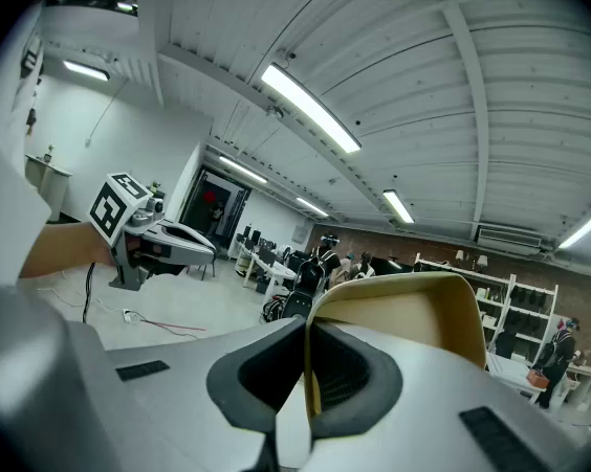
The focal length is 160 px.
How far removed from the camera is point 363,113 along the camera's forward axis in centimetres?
150.4

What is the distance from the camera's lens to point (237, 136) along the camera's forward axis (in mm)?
3082

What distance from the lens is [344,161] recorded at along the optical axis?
262.9 centimetres

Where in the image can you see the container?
(418, 307)

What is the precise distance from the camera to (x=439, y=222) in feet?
9.65

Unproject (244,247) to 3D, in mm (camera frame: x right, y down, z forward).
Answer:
(-1477, 329, 4531)

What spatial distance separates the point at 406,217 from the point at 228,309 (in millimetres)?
3639

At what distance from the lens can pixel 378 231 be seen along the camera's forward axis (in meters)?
4.53

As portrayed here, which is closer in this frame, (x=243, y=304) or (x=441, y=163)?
(x=441, y=163)

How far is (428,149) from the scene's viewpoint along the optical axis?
147.6 cm

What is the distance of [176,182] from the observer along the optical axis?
254.0cm

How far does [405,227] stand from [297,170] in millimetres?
3321

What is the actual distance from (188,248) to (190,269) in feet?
12.73

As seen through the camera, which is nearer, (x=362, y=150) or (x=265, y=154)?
(x=362, y=150)

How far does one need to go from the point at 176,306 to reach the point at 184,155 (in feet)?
8.47

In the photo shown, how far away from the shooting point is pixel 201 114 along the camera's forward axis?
246.1cm

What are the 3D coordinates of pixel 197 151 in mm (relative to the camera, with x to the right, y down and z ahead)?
(-2142, -1841, 2983)

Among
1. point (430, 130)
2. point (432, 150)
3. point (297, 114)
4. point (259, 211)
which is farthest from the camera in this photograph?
point (259, 211)
